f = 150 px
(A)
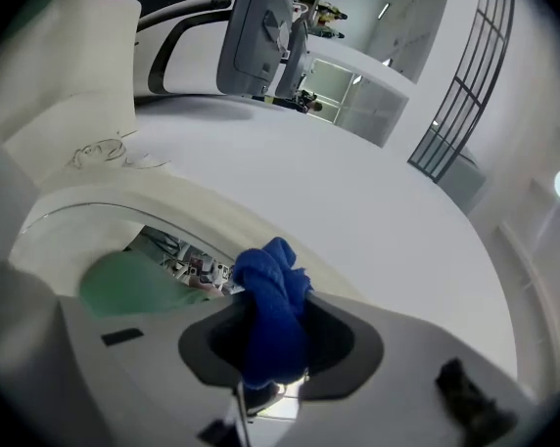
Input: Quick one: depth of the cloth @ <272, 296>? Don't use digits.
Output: nine centimetres
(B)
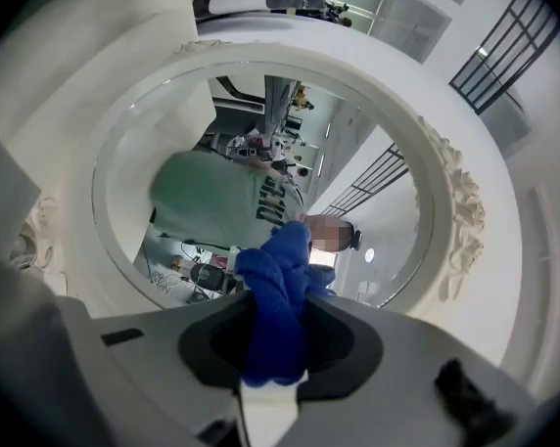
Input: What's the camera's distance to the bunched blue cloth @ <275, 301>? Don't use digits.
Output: nine centimetres
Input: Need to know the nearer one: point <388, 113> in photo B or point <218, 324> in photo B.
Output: point <218, 324> in photo B
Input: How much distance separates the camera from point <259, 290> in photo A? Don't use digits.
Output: nine centimetres
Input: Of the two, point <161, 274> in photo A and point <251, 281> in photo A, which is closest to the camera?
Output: point <251, 281> in photo A
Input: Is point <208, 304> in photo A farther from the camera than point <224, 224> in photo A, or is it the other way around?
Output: point <224, 224> in photo A
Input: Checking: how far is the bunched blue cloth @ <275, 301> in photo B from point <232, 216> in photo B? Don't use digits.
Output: fifty-six centimetres
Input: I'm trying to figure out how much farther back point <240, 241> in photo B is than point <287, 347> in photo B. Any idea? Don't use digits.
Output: fifty-five centimetres
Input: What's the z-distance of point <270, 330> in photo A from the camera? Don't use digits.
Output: eight centimetres
